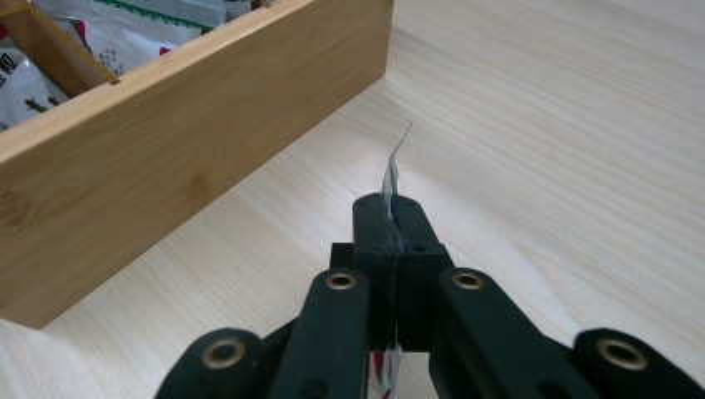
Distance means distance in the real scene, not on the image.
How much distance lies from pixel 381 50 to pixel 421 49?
55mm

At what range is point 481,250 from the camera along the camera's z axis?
17.5 cm

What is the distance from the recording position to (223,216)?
0.592 ft

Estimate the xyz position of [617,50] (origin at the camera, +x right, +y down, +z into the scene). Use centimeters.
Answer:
(20.3, -11.3, 27.4)

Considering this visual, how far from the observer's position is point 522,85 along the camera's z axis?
24.6 cm

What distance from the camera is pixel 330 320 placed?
0.198 feet

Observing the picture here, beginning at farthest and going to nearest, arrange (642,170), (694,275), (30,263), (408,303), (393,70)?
(393,70) → (642,170) → (694,275) → (30,263) → (408,303)

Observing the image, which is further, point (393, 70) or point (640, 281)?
point (393, 70)

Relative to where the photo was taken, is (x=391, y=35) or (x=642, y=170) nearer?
(x=642, y=170)

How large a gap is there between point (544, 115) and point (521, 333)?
0.695ft

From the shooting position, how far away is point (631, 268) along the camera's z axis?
0.171m

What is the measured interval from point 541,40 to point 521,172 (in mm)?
141

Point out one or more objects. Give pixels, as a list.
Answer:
- thin tea sachet (393, 177)

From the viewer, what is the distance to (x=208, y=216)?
0.591 feet

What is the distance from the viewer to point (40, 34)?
0.155 m

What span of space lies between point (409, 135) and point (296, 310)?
4.73 inches

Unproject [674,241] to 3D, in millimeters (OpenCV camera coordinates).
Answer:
(162, 22, 180)

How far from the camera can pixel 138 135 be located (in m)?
0.132
